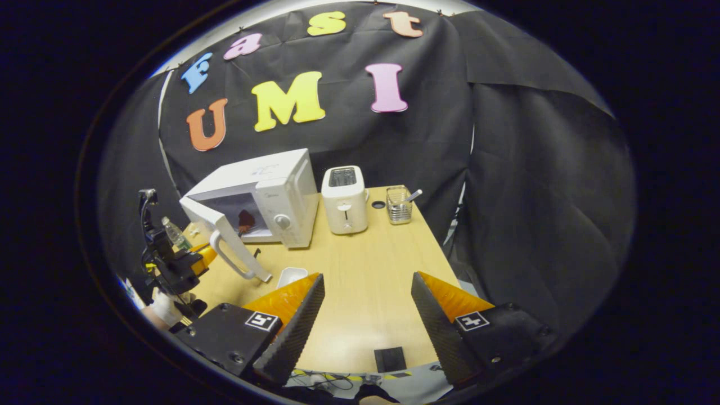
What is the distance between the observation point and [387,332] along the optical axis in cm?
27.6

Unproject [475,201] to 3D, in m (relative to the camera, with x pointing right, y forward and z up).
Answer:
(0.596, 0.826, 0.034)

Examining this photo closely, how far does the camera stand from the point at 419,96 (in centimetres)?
65.6

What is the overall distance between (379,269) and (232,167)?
651 millimetres

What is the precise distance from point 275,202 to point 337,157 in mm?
507

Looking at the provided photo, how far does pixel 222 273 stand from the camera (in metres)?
0.397

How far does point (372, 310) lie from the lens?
0.328m

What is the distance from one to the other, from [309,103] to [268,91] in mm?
248

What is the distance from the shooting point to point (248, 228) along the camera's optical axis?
0.526 meters

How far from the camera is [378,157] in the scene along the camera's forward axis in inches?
32.73

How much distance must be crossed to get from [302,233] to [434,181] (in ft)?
2.385

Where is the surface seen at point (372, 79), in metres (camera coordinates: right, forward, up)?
(0.039, 0.614, 0.661)

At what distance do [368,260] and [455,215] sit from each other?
0.836 metres

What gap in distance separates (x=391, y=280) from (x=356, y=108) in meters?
0.773

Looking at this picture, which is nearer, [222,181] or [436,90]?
[222,181]

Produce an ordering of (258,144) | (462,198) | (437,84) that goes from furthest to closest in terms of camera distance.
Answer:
(462,198) > (258,144) > (437,84)

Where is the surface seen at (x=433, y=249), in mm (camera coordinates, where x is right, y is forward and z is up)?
(199, 466, -135)

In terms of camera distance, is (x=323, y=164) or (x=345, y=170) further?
(x=323, y=164)

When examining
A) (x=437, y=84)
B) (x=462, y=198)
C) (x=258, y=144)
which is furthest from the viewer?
(x=462, y=198)

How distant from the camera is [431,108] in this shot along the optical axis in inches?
27.11

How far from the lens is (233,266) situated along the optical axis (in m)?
0.290

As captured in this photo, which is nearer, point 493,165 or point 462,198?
point 493,165

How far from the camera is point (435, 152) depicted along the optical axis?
80.9cm
